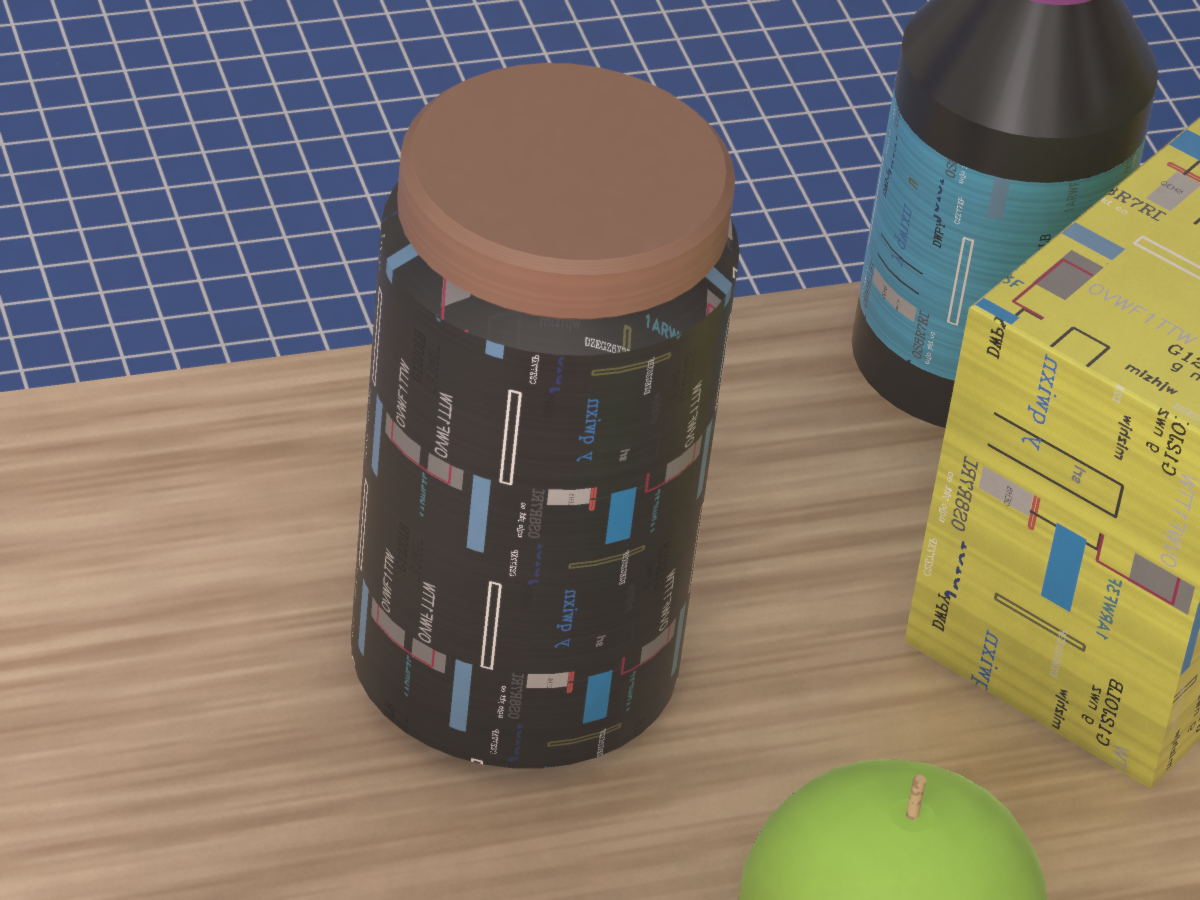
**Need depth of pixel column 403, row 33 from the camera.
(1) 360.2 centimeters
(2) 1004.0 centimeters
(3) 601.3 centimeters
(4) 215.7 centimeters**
(4)

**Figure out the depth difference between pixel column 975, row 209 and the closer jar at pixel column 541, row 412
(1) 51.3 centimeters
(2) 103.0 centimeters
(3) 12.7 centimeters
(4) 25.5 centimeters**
(3)

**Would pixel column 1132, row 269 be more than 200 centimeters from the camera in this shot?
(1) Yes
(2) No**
(2)

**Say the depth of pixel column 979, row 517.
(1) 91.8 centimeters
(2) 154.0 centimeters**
(1)

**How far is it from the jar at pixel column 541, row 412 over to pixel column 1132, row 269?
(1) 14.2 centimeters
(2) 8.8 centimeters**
(1)

